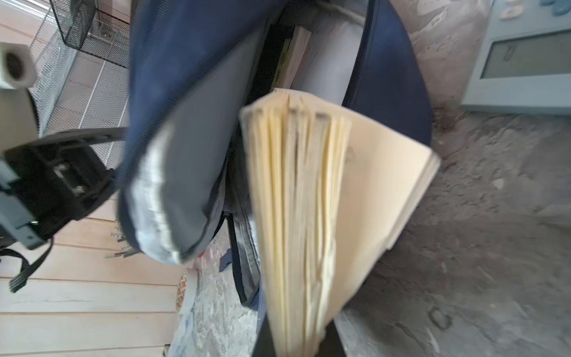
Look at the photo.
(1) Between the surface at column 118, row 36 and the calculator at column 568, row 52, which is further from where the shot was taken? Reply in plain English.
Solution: Comparing the surface at column 118, row 36 and the calculator at column 568, row 52, the more distant object is the surface at column 118, row 36.
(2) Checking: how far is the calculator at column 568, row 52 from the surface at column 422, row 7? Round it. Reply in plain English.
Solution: Between the calculator at column 568, row 52 and the surface at column 422, row 7, the distance is 5 in.
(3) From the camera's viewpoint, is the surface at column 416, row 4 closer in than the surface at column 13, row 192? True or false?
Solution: False.
